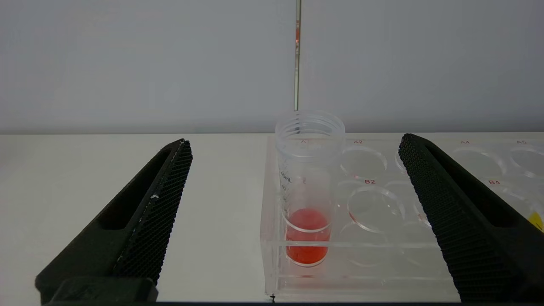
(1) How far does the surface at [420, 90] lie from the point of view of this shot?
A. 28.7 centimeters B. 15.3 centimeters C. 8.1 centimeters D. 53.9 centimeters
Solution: A
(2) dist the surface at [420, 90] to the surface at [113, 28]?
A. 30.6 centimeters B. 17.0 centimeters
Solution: A
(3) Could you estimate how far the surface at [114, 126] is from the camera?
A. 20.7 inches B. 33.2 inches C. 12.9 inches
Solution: C
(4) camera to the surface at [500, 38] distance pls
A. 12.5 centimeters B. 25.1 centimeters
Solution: B
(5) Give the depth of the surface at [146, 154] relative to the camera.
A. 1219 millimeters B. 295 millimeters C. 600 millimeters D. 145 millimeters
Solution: B
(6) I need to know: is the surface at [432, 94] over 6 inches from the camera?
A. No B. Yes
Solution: B
